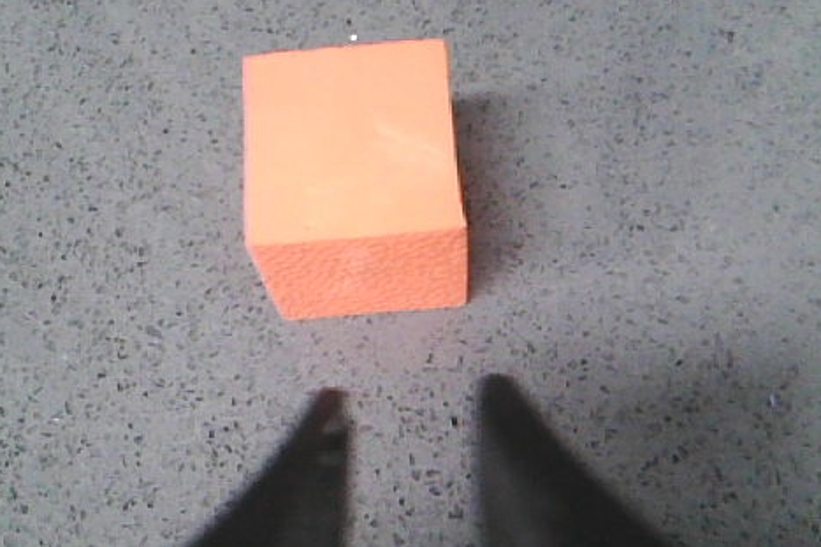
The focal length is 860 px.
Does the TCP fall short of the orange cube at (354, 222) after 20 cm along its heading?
Nope
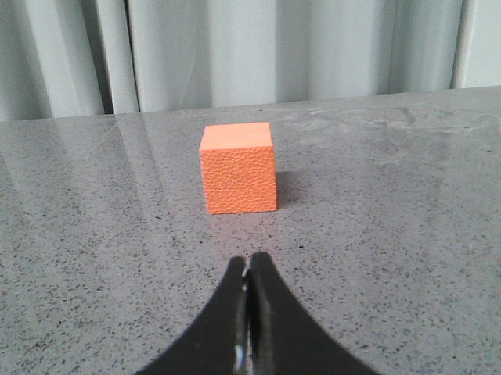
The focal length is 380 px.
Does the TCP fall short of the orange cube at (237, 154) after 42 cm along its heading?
Nope
